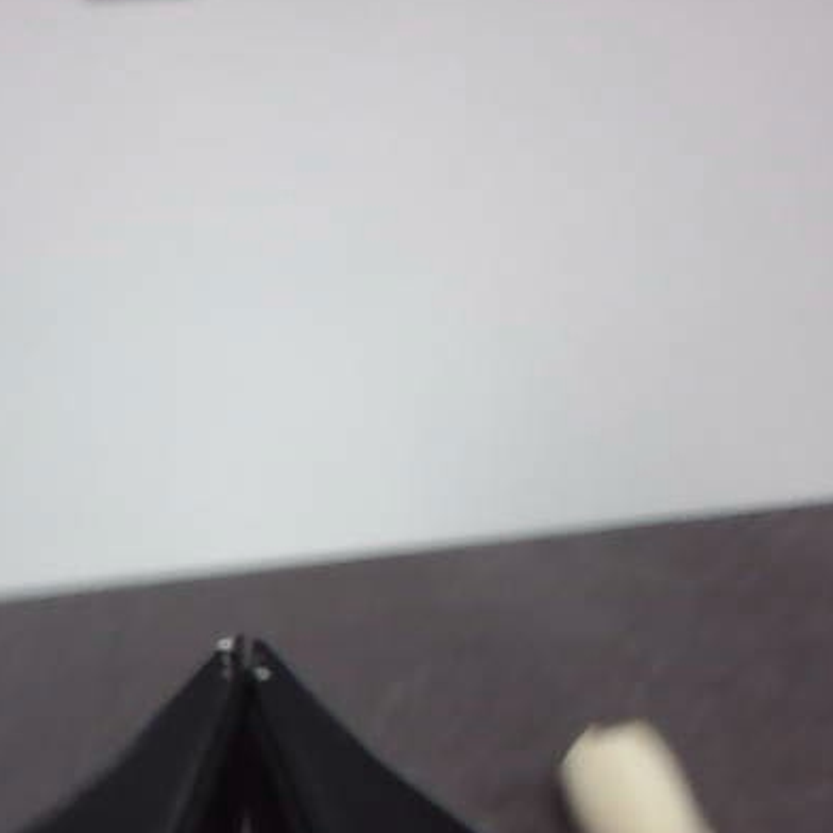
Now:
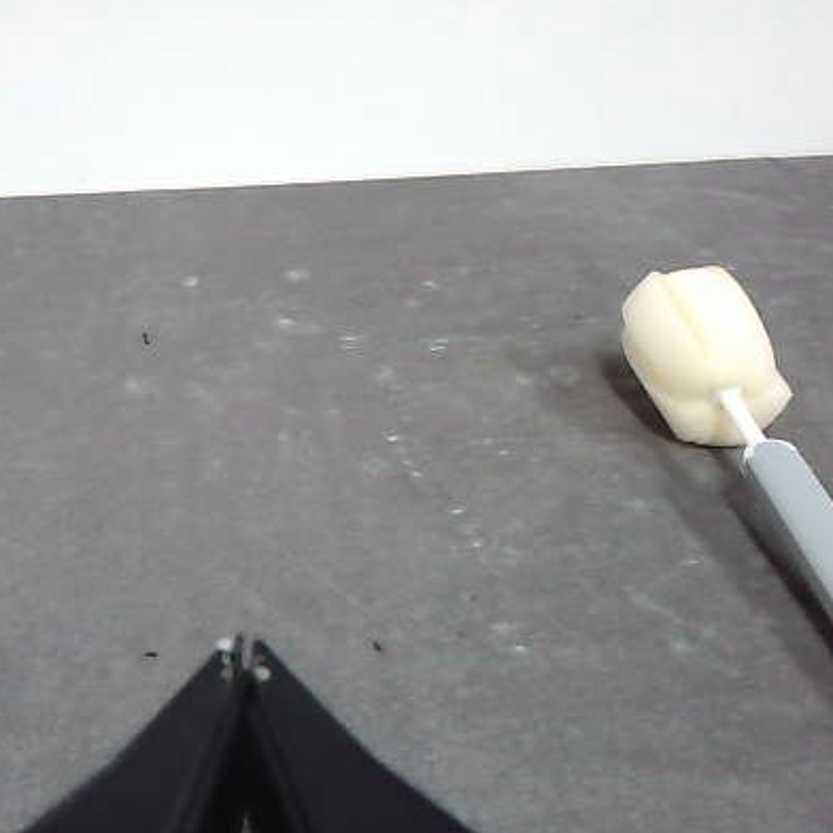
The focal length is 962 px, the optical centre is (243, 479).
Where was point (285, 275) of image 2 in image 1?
hidden
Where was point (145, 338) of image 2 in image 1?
hidden
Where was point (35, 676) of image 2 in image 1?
out of view
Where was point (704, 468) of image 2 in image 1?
out of view
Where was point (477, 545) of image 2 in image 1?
out of view
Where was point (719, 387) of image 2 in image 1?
out of view
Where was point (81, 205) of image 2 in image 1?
[72, 601]
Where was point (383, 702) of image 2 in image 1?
out of view
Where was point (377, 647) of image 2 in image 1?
out of view
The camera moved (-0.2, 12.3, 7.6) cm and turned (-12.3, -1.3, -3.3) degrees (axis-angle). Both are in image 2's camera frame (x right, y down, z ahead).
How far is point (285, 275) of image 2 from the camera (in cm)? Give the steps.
Match in image 1: hidden, so can't triangulate
Estimated depth ≈ 57.8 cm
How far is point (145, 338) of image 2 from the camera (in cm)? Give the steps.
Match in image 1: hidden, so can't triangulate
Estimated depth ≈ 50.5 cm
